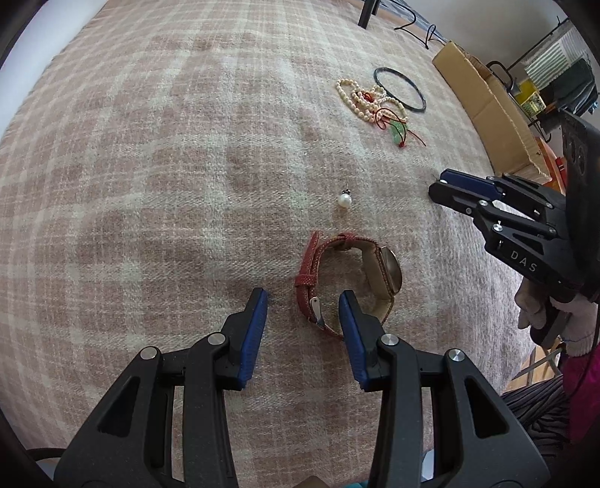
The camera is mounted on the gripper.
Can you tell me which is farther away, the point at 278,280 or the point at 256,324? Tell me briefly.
The farther one is the point at 278,280.
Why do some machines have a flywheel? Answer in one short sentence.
A flywheel stores rotational energy and helps keep the machine's speed steady.
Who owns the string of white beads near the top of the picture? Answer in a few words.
Can't tell from the photo
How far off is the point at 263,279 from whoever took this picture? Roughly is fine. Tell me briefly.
It's 12 centimeters away.
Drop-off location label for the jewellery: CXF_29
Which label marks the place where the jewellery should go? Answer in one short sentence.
The jewellery should go to the place labelled CXF_29.
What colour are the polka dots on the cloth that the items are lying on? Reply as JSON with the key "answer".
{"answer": "The cloth has no polka dots; it has a plaid pattern."}
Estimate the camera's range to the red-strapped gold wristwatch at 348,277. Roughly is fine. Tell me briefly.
13 centimeters.
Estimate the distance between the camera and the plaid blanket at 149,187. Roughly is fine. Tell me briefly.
Around 11 centimeters.
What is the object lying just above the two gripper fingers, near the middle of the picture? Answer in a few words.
A wristwatch
